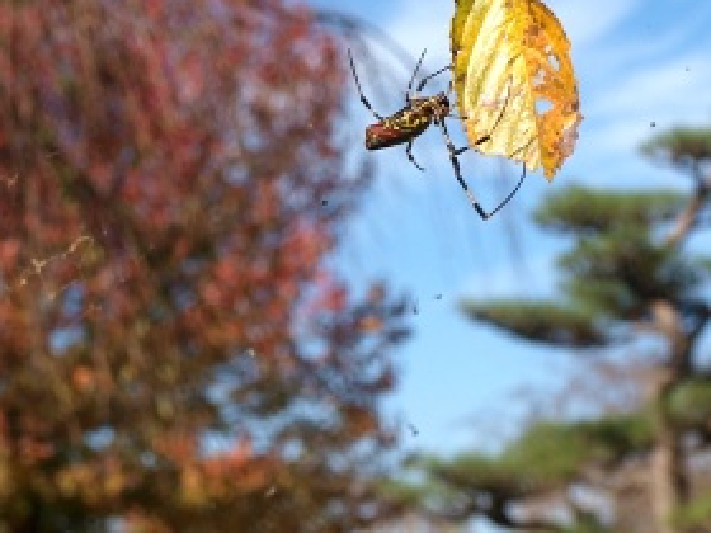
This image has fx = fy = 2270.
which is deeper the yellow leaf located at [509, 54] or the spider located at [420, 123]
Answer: The spider.
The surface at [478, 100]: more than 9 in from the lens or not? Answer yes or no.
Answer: Yes.
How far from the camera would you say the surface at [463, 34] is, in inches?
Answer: Approximately 20.9 in.
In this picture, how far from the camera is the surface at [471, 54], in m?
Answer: Approximately 0.530 m.
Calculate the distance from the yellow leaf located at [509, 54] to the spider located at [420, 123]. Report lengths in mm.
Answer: Approximately 82 mm.
